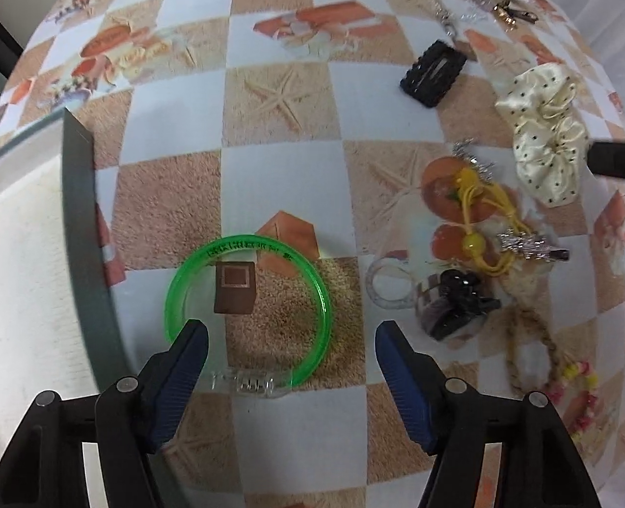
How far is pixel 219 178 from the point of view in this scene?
0.496 feet

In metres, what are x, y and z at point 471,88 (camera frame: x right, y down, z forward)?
(0.119, -0.119, 0.176)

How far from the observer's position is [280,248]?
0.14m

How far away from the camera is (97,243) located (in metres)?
0.14

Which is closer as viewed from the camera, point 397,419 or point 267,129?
point 397,419

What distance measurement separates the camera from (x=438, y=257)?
152 millimetres

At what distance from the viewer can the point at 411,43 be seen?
17.9cm

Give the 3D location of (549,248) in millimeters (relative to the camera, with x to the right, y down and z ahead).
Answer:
(155, -2, 153)

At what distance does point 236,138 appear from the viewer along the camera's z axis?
6.13 inches

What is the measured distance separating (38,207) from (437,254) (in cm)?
24.8

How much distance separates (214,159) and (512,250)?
181 millimetres

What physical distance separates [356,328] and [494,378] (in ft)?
0.30

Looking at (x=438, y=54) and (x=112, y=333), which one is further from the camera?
(x=438, y=54)

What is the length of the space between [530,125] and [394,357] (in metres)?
0.18

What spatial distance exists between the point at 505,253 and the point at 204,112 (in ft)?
0.65

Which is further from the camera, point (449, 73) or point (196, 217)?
point (449, 73)

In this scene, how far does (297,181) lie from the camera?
15.3 centimetres

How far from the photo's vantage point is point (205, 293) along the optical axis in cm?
14.1

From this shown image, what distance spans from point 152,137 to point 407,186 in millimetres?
151

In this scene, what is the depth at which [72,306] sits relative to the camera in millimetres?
129

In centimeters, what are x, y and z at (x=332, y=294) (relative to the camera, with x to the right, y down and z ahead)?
(1.0, 1.9, 14.5)
